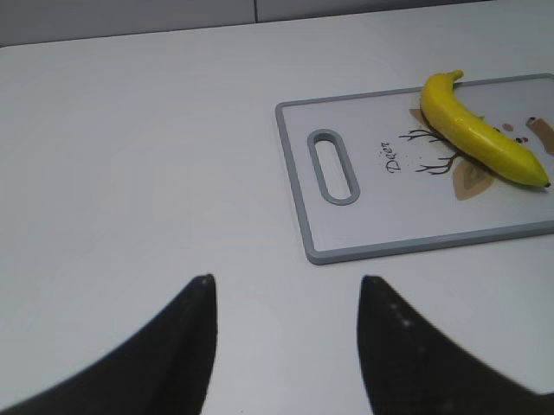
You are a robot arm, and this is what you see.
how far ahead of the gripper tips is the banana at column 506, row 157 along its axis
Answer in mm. 299 millimeters more.
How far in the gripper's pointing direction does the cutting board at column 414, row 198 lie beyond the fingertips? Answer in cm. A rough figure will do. 29 centimeters or so.
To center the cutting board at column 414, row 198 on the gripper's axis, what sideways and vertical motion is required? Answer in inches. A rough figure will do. It's 5 inches right and 3 inches down.
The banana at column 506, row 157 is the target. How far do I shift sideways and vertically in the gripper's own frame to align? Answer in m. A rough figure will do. It's 0.22 meters right and 0.04 meters down.
